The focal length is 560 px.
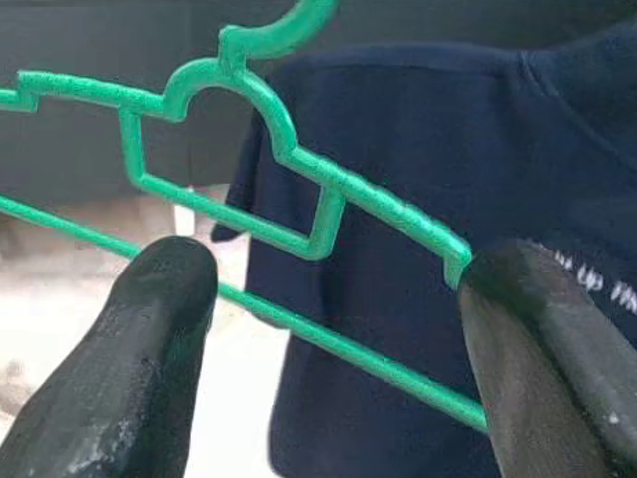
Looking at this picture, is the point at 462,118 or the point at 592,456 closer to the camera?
the point at 592,456

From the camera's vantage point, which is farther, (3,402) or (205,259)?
(3,402)

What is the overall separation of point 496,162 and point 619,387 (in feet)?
0.827

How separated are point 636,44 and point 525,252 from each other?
195 millimetres

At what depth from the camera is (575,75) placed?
264 mm

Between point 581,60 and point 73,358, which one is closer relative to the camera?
point 73,358

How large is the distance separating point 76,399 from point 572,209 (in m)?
0.290

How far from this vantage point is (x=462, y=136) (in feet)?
0.996

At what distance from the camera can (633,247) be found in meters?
0.299

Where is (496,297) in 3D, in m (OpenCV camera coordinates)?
(0.028, 0.009, 0.089)

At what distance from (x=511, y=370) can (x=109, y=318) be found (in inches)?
2.29

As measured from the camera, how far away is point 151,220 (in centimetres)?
116.6

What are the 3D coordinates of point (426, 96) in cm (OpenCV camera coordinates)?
(5.8, -7.7, 30.5)

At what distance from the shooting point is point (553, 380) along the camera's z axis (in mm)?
70

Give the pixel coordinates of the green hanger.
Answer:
(310,195)

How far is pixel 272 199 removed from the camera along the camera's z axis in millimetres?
371

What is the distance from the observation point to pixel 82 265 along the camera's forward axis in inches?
41.77

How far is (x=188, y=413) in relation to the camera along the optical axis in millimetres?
81
